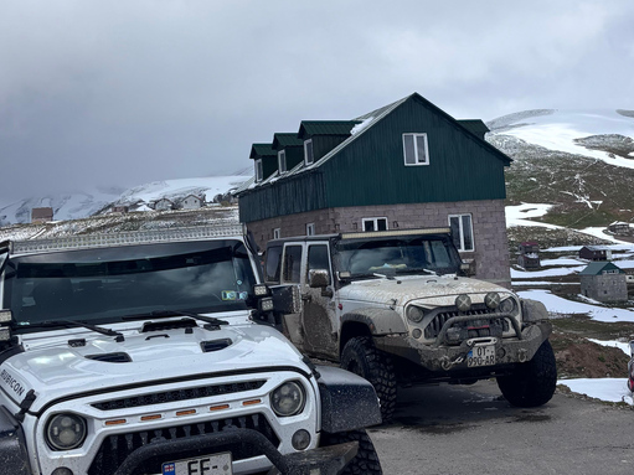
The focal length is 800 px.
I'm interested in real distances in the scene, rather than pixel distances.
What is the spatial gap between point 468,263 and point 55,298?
6.38m

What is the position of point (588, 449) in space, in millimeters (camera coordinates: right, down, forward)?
(2498, 1950, 7197)

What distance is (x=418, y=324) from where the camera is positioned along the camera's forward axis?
27.8 feet

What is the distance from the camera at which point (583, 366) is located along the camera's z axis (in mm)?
16471

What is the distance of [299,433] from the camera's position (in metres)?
3.94

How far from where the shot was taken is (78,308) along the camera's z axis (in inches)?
199

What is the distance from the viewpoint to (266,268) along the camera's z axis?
12.7m

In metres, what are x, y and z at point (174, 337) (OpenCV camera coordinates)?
(-0.81, 0.57, 4.55)

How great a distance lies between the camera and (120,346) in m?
4.40

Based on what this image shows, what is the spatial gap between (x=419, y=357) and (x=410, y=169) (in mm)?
25778

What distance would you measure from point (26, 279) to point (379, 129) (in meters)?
29.1

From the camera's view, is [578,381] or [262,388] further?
[578,381]

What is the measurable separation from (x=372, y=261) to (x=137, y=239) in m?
5.20

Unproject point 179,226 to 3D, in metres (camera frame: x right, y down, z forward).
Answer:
(-0.99, -0.08, 5.79)

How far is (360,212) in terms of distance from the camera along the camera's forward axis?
3283 centimetres

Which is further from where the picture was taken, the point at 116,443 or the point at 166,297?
the point at 166,297

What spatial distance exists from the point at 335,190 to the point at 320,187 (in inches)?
28.9

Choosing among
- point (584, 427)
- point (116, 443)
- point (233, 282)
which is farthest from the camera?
point (584, 427)

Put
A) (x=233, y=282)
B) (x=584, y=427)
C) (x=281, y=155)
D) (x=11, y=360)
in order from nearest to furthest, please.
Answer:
(x=11, y=360) → (x=233, y=282) → (x=584, y=427) → (x=281, y=155)

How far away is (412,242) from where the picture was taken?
10414 mm

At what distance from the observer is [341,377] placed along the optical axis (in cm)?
443

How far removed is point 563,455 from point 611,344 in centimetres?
3007

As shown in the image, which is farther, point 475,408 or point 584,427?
point 475,408
